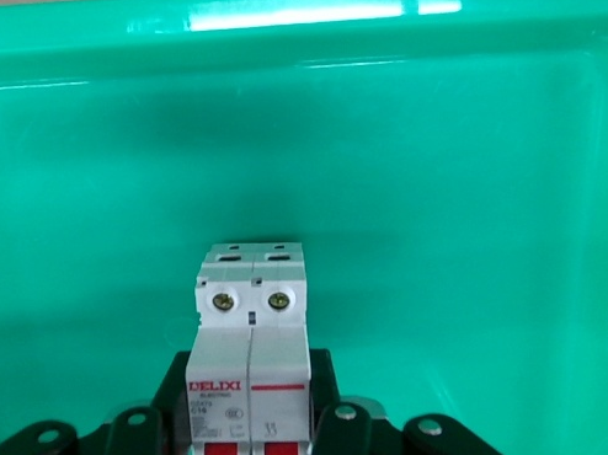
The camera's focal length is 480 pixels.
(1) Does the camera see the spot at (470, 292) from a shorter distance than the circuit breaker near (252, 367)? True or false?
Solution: False
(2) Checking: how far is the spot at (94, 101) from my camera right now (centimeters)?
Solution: 17.5 cm
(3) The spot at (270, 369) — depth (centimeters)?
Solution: 14.0 cm
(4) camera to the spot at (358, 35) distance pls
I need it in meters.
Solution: 0.158 m
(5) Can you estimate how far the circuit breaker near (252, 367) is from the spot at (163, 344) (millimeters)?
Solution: 84 mm
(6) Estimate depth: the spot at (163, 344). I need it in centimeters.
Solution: 21.0 cm
